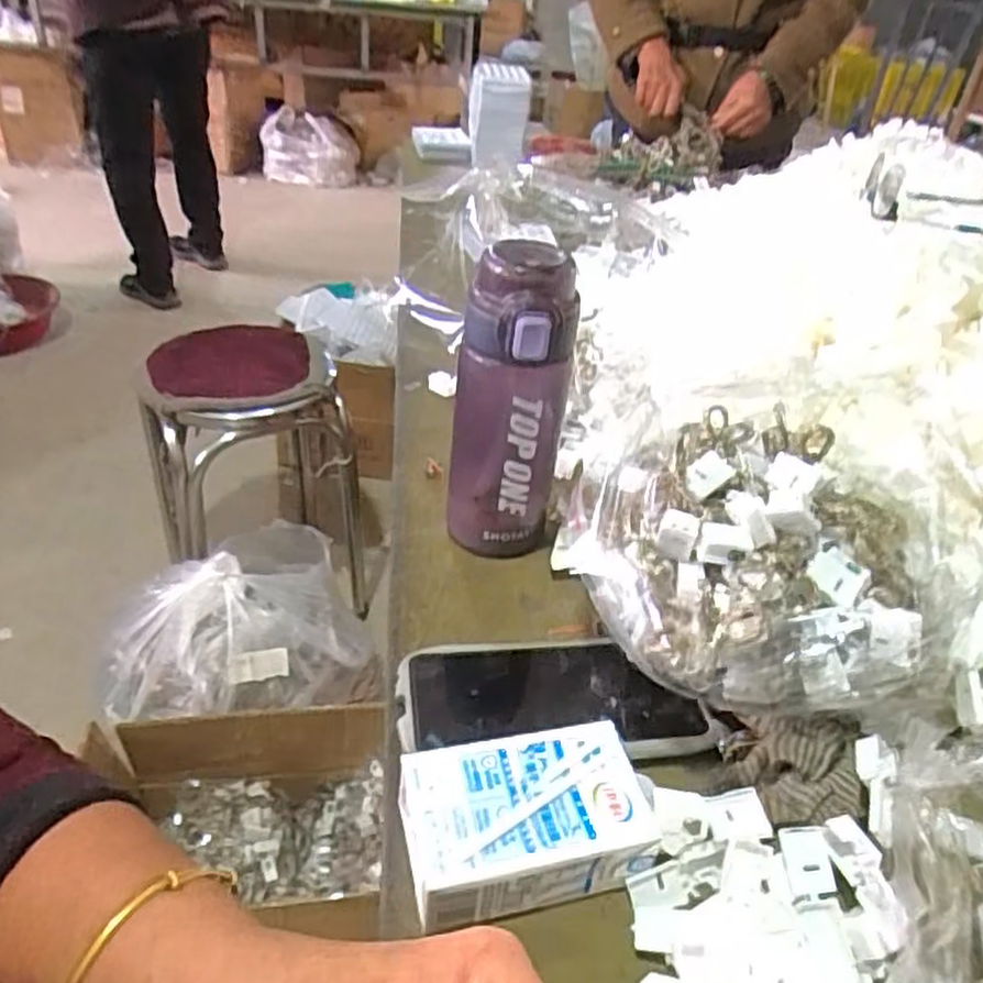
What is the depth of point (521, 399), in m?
0.472
